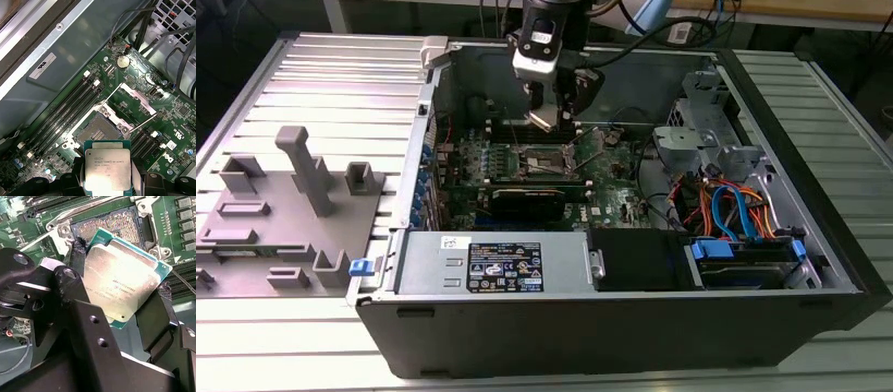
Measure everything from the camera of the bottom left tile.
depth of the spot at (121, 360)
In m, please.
0.078
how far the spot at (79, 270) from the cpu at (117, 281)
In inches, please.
1.0
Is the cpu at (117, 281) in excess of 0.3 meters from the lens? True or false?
False
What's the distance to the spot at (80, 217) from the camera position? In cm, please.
23.3
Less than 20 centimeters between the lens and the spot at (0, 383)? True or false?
False
